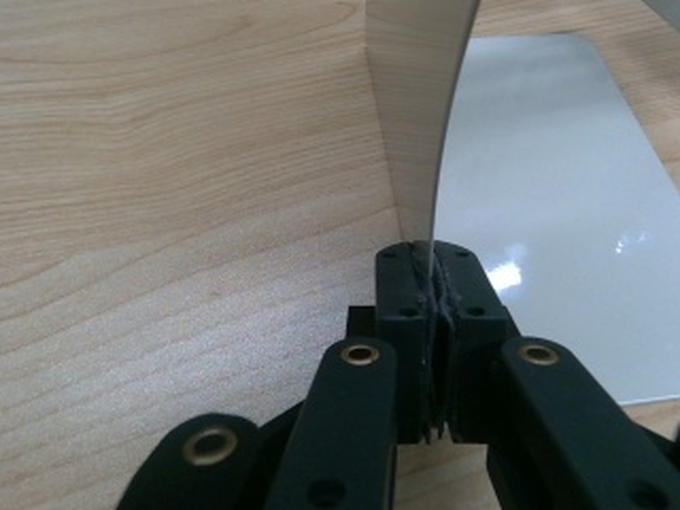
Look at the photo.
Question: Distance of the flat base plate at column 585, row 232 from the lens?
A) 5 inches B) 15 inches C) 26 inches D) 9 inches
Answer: A

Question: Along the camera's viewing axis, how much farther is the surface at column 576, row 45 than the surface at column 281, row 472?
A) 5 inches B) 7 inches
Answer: A

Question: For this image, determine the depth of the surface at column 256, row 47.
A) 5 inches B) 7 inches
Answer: B

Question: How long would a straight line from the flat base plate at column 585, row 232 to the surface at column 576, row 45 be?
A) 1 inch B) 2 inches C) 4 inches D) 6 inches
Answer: C

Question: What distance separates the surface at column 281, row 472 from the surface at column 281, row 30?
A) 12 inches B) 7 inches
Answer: B

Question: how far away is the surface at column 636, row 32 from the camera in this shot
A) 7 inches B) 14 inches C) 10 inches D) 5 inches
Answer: A

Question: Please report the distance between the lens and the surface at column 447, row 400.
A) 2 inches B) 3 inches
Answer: B

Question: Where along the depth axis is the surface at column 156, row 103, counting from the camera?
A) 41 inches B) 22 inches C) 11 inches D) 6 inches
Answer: D

